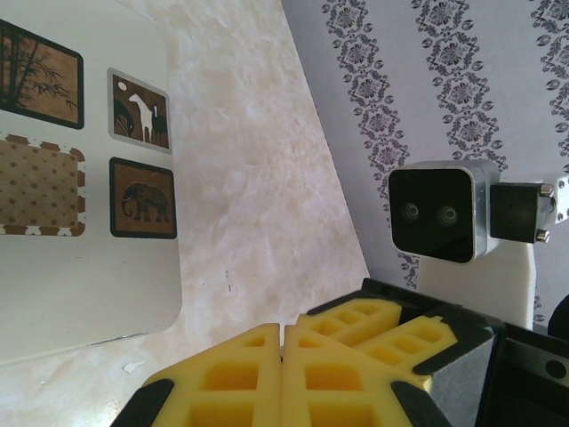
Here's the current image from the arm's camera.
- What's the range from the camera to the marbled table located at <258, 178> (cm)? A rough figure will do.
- 41cm
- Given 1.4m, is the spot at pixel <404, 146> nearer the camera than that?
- yep
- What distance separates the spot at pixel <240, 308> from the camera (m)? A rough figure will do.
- 0.34m
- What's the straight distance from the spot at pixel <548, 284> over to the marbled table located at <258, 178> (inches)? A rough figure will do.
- 19in
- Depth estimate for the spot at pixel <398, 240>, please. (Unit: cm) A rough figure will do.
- 17cm
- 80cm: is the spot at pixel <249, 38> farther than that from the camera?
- nope
